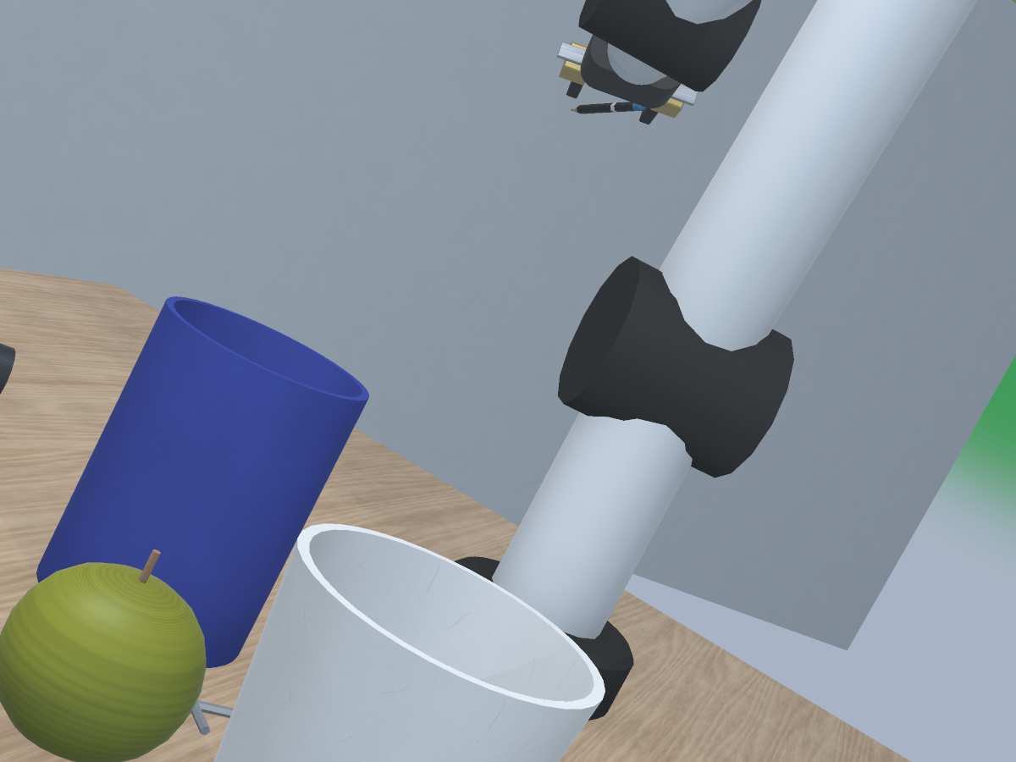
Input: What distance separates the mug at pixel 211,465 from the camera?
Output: 19.1in
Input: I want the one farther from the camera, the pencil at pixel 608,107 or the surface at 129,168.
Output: the surface at 129,168
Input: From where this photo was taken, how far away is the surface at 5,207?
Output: 150.0in
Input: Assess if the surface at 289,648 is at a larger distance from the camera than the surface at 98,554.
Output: no
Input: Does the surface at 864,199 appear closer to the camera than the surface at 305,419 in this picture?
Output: no
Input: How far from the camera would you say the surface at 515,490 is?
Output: 190.3in
